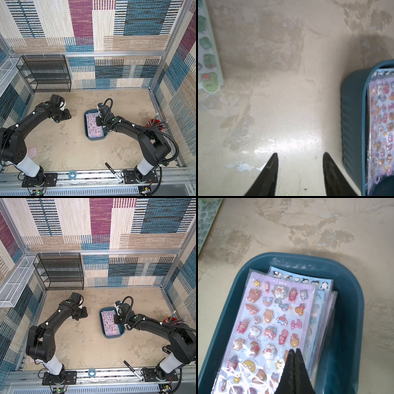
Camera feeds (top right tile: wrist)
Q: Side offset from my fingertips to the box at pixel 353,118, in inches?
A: Right 3.6 in.
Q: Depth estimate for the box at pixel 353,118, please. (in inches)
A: ~7.5 in.
